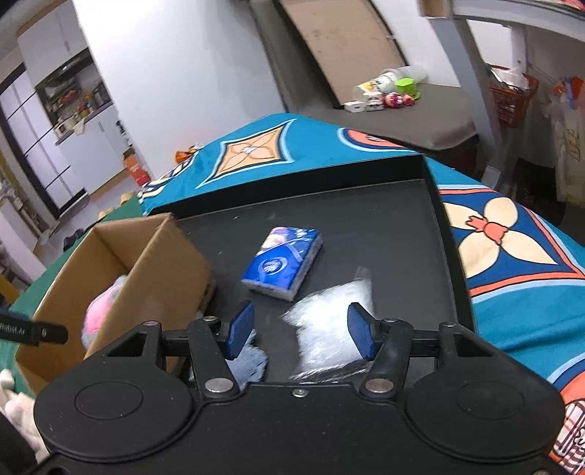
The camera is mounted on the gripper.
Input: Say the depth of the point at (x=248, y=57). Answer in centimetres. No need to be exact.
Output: 128 cm
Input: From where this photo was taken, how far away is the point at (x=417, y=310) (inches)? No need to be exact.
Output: 7 in
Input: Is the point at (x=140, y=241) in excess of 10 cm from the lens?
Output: Yes
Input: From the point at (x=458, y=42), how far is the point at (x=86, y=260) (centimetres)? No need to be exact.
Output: 51 cm
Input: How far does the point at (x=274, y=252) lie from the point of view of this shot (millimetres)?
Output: 246 mm
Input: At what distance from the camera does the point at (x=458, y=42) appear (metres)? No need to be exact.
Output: 0.22 m
